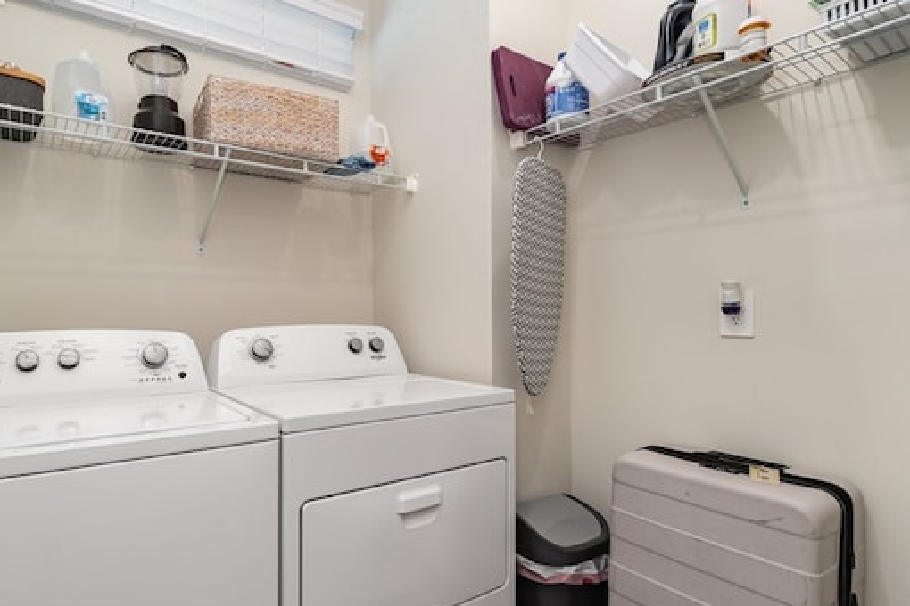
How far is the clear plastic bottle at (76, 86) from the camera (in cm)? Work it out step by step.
Edge pixels: (81, 51), (81, 119)
Physical size ≈ 19.7 cm
Size in the image = 119 - 51 = 68 px
Focal length ≈ 520 px
Distance = focal length × physical size / size in the image = 520 × 19.7 / 68 = 150.6 cm
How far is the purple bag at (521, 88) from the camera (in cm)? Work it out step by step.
Edge pixels: (512, 49), (512, 132)
Physical size ≈ 25.8 cm
Size in the image = 132 - 49 = 83 px
Distance = focal length × physical size / size in the image = 520 × 25.8 / 83 = 161.6 cm
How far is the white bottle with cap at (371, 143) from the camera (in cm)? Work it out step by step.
Edge pixels: (373, 115), (373, 165)
Physical size ≈ 17.8 cm
Size in the image = 165 - 115 = 50 px
Distance = focal length × physical size / size in the image = 520 × 17.8 / 50 = 185.1 cm
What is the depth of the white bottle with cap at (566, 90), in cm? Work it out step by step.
Edge pixels: (565, 52), (567, 116)
Physical size ≈ 19.5 cm
Size in the image = √((567 - 565)² + (116 - 52)²) = 64 px
Distance = focal length × physical size / size in the image = 520 × 19.5 / 64 = 158.4 cm
